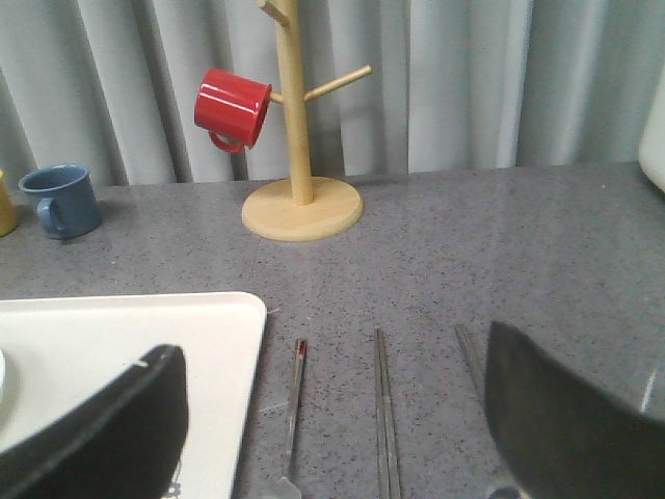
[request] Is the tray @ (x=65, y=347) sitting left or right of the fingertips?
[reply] left
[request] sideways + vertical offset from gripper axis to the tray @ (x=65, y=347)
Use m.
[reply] left: 0.228 metres and down: 0.170 metres
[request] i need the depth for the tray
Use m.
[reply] 0.437 metres
